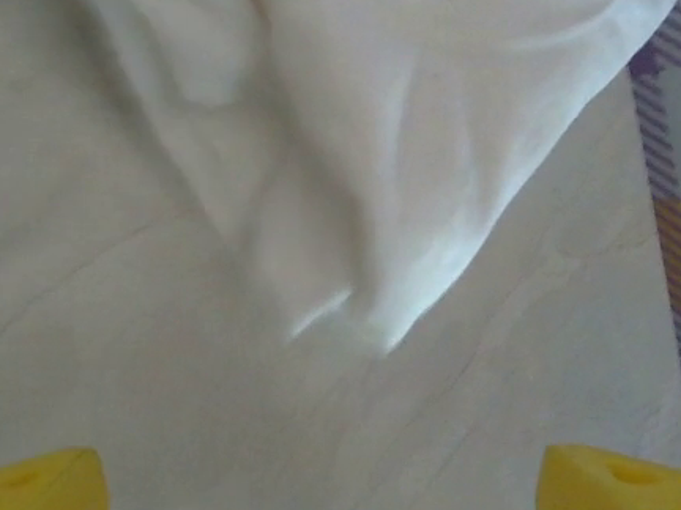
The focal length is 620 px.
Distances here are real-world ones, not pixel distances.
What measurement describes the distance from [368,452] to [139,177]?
0.121m

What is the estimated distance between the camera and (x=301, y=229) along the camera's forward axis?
18.5 centimetres

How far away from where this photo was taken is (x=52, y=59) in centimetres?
14.5

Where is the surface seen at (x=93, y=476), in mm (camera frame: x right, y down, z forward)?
(-36, 33, 90)

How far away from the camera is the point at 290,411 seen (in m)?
0.192

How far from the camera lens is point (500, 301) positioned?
0.266 meters

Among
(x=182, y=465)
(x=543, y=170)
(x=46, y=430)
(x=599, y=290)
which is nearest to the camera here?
(x=46, y=430)

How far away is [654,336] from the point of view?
37.2 centimetres

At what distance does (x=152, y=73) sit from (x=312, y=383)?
105 millimetres

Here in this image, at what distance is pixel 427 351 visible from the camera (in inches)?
9.24

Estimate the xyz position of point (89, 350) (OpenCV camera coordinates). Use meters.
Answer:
(-0.062, 0.024, 0.150)

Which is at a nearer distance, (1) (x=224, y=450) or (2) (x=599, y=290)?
(1) (x=224, y=450)

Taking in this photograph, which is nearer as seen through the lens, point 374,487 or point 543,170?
point 374,487

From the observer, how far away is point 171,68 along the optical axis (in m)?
0.165

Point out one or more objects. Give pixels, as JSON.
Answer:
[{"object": "t-shirt", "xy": [420, 103]}]

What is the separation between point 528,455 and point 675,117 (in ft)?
0.849

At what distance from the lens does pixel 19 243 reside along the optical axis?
140 millimetres

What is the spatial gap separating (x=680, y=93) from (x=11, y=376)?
415mm
